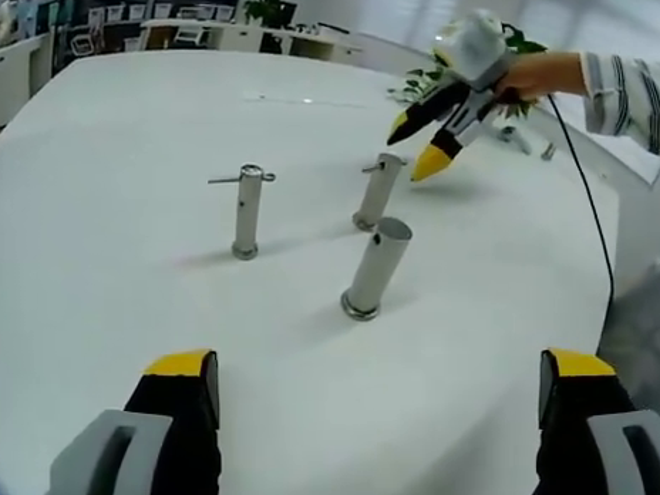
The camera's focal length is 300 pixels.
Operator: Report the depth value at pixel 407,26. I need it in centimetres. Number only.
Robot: 275.6
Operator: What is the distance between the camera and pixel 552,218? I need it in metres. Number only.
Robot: 0.414
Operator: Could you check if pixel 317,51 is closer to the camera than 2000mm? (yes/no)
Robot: no
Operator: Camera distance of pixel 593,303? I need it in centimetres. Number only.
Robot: 25.3
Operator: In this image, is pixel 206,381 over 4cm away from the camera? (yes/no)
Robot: yes
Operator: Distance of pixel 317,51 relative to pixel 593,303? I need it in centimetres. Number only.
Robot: 361.2
